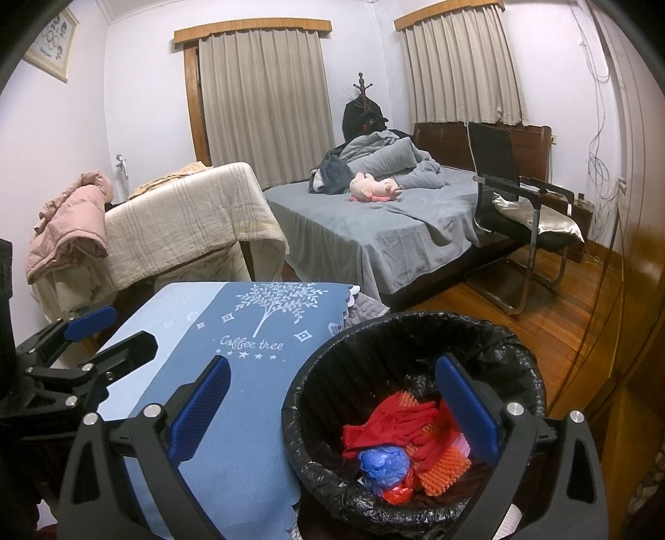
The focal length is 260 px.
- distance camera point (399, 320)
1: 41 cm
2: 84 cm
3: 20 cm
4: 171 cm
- 1
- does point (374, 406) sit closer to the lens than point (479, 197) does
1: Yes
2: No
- 1
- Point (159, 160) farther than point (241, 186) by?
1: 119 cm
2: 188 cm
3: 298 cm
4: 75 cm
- 1
